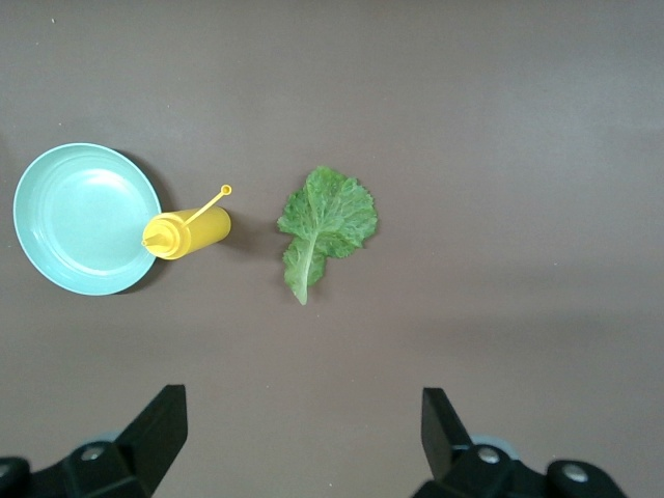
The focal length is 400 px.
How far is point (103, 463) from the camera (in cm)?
10.2
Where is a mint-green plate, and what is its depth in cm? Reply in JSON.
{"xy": [86, 202], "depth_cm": 53.3}
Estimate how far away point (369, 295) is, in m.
0.545
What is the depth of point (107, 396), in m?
0.586
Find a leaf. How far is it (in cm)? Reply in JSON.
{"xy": [328, 217], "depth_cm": 51.3}
